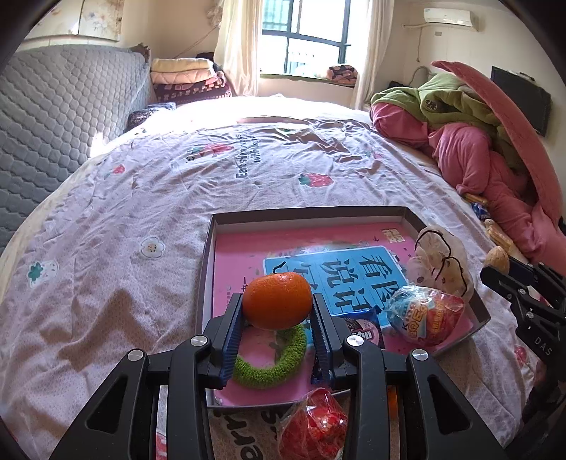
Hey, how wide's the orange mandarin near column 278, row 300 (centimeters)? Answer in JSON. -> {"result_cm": 3.5}
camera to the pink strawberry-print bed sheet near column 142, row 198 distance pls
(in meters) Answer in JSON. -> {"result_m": 0.327}
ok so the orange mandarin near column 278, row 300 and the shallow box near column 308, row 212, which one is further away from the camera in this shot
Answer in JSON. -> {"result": "shallow box"}
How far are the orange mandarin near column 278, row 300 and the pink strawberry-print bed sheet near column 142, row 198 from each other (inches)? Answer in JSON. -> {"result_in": 13.7}
